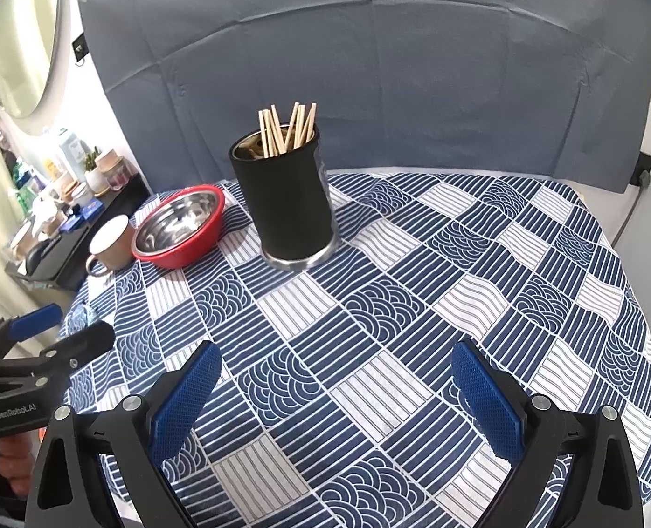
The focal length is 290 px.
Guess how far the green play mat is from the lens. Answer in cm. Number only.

no green play mat visible

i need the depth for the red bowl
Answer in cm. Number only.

45.7

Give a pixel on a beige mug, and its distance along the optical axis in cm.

(110, 241), 40.4 cm

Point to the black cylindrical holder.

(287, 206)

